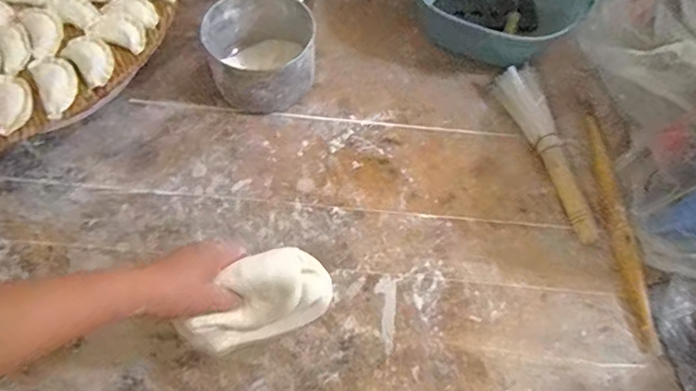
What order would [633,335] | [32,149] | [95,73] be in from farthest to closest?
1. [32,149]
2. [633,335]
3. [95,73]

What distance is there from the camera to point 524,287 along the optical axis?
59.9 cm

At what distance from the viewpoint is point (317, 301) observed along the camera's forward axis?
54.4 centimetres

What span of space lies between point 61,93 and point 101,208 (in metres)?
0.168

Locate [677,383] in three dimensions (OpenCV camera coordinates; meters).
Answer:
(0.359, 0.205, 0.555)

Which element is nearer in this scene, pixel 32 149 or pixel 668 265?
pixel 668 265

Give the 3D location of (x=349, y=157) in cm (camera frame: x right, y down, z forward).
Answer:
(0.2, -5.0, 67.2)

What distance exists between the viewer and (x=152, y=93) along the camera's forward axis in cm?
70.9

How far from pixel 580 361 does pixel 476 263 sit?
6.06 inches

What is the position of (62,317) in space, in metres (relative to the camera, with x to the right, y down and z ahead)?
(-0.214, 0.092, 0.380)

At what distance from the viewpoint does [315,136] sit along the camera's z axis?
0.681m

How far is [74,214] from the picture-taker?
0.619 meters

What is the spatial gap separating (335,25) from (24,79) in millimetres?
440

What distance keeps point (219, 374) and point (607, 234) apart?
48.5cm

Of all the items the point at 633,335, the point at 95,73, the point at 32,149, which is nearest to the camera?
the point at 95,73

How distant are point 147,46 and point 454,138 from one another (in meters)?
0.397

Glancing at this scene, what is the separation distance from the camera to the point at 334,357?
55.9cm

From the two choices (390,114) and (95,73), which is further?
(390,114)

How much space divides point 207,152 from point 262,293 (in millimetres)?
240

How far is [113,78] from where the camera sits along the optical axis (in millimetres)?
528

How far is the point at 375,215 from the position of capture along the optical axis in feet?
2.082

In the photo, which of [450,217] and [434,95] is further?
[434,95]

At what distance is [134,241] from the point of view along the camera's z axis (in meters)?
0.609
